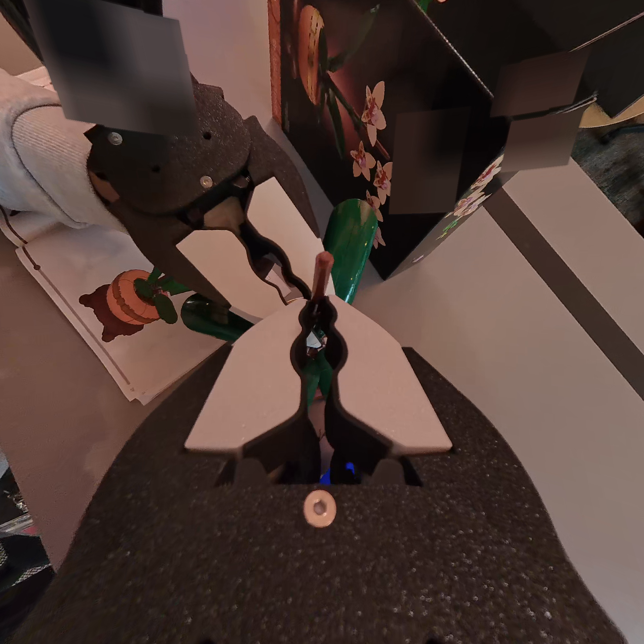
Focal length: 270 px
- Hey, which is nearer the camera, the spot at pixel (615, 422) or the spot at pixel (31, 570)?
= spot at pixel (615, 422)
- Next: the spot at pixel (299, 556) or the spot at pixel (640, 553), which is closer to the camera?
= spot at pixel (299, 556)
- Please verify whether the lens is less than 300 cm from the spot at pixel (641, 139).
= Yes.
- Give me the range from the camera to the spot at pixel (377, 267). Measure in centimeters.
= 31.0
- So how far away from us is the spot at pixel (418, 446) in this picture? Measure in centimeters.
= 6.4
